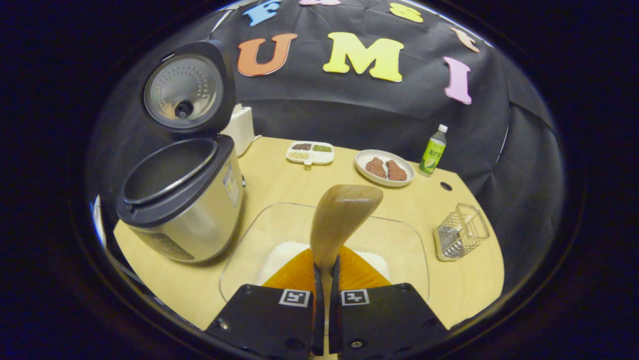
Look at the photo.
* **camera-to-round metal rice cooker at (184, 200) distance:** 13.3 cm
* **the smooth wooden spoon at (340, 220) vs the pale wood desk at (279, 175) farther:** the pale wood desk
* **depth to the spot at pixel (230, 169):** 22.8 cm
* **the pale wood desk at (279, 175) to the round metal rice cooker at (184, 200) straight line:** 31.3 cm
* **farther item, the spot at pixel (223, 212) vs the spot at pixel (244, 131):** the spot at pixel (244, 131)
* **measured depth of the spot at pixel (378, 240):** 28.0 cm
